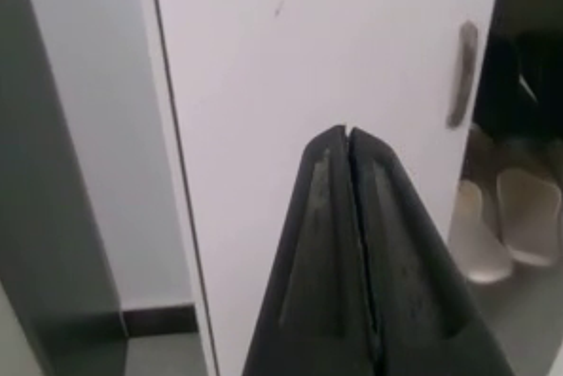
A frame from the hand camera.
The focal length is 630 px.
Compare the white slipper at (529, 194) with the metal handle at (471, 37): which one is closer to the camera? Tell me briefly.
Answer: The metal handle is closer.
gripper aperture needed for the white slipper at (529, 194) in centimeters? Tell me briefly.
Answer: Around 7.0 cm, I'd say.
